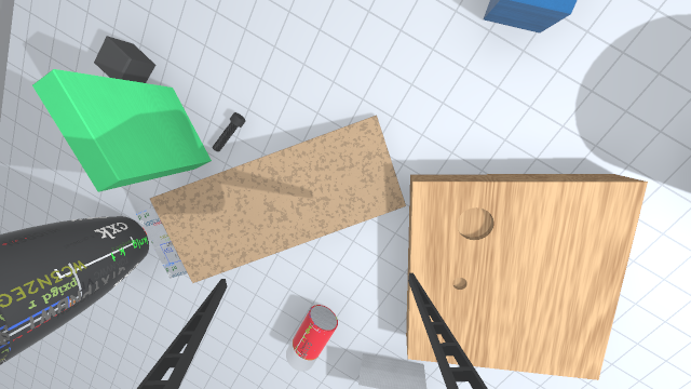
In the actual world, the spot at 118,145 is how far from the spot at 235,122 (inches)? 3.5
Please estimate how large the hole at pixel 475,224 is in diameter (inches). 1.1
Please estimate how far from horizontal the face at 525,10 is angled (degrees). 90
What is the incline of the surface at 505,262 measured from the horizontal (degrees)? 0
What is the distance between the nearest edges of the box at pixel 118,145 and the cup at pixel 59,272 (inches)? 3.4
